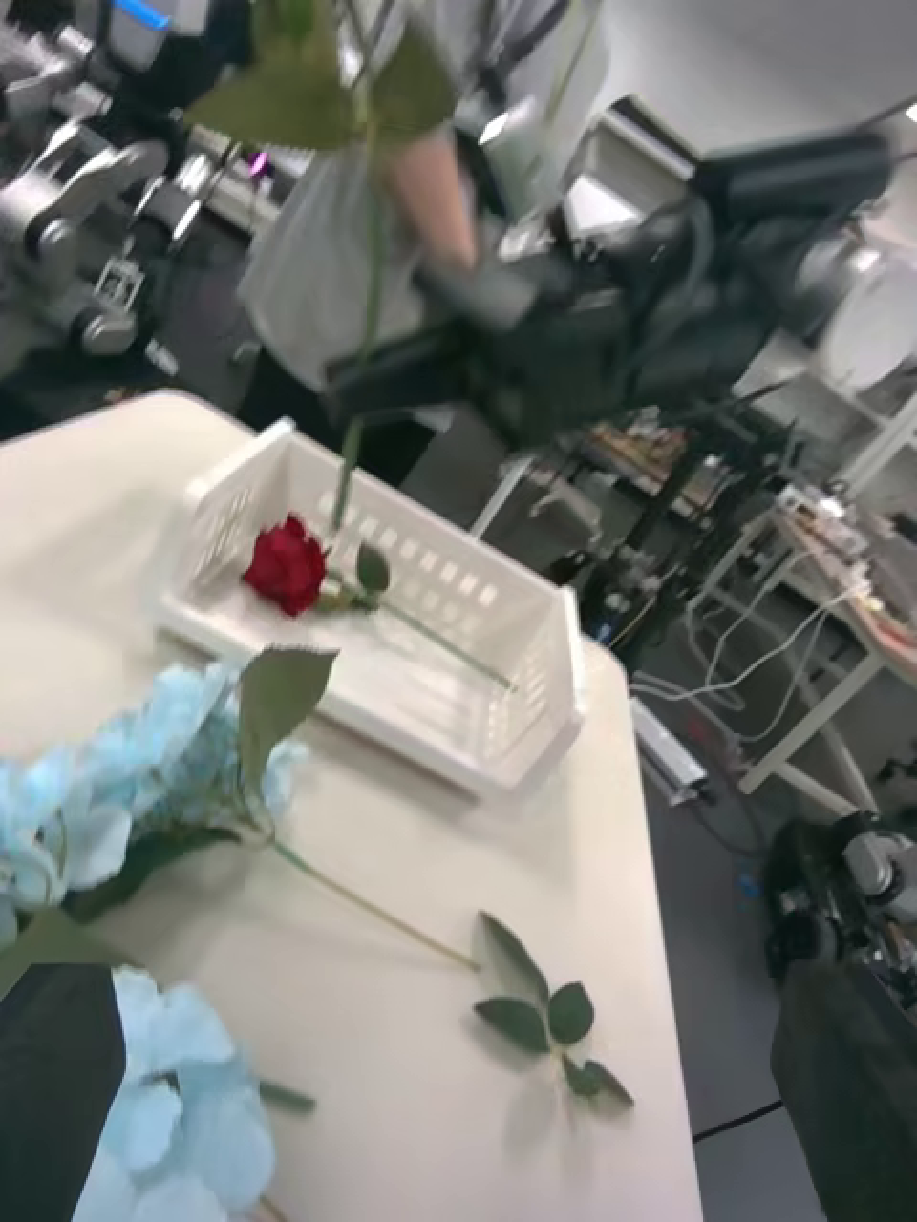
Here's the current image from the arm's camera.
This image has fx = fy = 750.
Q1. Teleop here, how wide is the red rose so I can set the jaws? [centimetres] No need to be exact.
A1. 7 cm, roughly.

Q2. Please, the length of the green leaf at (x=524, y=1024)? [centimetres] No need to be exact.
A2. It's about 5 cm long.

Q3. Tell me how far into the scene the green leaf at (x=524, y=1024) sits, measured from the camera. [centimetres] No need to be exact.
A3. Roughly 48 cm from the viewpoint.

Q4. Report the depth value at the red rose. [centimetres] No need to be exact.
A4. I'd estimate 67 cm.

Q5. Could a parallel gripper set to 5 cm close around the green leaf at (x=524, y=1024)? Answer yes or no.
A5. Yes.

